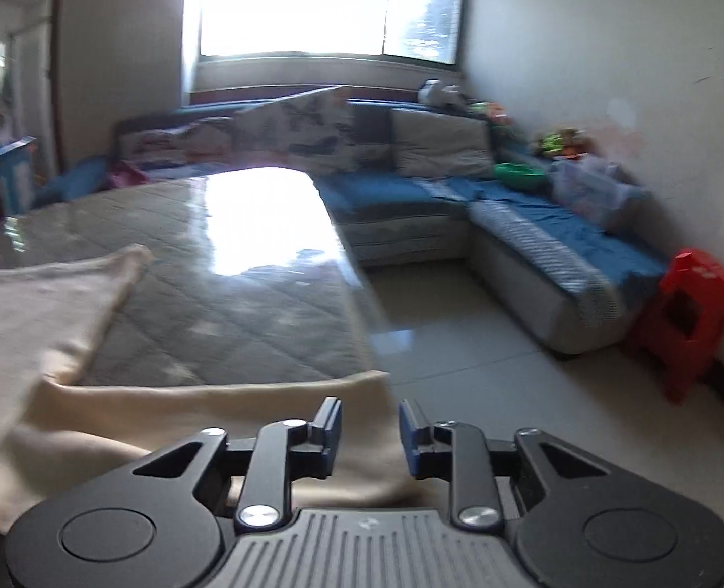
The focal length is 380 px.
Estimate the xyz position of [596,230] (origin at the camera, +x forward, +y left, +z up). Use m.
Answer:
(1.412, -1.032, 0.298)

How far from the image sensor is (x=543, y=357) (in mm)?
1257

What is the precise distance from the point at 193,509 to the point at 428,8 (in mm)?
3341

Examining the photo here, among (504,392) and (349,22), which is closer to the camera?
(504,392)

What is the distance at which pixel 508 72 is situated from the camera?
215.6 centimetres

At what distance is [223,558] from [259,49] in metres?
2.955

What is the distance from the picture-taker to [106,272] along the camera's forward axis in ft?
0.989

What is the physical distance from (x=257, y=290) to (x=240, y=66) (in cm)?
257.3

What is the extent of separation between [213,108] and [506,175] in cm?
155.2

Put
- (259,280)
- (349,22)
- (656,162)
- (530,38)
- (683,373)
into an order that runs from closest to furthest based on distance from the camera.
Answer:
(259,280)
(683,373)
(656,162)
(530,38)
(349,22)

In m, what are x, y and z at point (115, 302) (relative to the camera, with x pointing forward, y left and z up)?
(0.276, 0.215, -0.004)

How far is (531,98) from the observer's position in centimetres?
201.3

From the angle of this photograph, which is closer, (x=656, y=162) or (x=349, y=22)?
(x=656, y=162)

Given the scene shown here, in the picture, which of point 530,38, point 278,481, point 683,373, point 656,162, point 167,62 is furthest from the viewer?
point 530,38

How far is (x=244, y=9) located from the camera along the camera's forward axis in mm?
2026

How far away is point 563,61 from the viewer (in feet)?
5.490

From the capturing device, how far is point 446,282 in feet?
5.389

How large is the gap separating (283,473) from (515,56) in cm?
279.8

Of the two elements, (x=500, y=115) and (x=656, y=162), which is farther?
(x=500, y=115)

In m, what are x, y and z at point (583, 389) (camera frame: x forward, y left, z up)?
(1.131, -0.784, -0.329)

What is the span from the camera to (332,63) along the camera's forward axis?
2.358 m

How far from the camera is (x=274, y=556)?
46 mm

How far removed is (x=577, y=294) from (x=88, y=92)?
2.493 m
